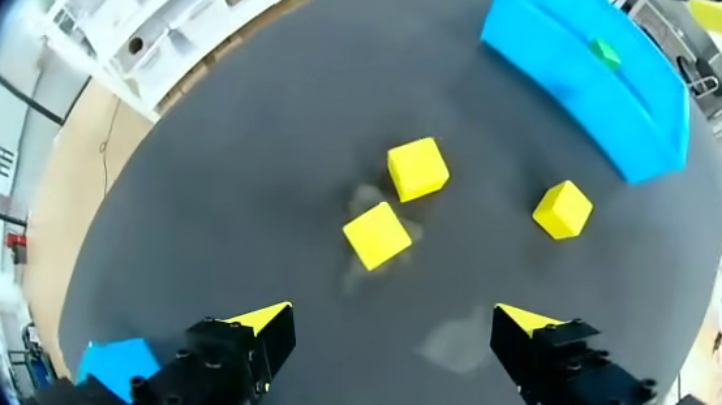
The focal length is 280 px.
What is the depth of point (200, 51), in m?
0.906
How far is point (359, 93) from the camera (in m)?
0.213
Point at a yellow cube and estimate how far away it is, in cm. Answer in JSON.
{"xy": [377, 235], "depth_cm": 16.1}
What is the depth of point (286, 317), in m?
0.104
